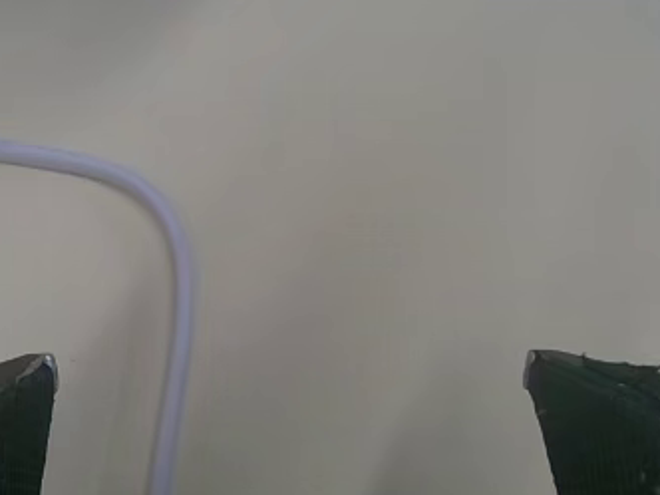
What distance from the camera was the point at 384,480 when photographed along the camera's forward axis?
14.1cm

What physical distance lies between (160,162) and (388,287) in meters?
0.058

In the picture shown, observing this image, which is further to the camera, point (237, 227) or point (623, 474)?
point (237, 227)

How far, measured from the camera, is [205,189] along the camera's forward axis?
17.1 centimetres

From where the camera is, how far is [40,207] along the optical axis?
0.527ft

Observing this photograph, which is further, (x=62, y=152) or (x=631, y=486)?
(x=62, y=152)

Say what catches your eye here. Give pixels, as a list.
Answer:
- cord (177, 368)

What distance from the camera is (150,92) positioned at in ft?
0.619

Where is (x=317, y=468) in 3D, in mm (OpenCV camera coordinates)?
(-2, 40, 141)

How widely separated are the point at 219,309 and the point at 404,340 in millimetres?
38

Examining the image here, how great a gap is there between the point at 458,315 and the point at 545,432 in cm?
6.5

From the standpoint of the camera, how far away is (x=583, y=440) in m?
0.089

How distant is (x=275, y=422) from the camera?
14.5 cm

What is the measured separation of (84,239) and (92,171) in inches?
0.66

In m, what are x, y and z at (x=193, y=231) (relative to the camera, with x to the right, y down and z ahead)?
(-0.029, -0.003, 0.164)

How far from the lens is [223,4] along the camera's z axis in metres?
0.215

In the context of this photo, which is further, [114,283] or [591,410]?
[114,283]

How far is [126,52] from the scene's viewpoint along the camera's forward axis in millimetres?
196
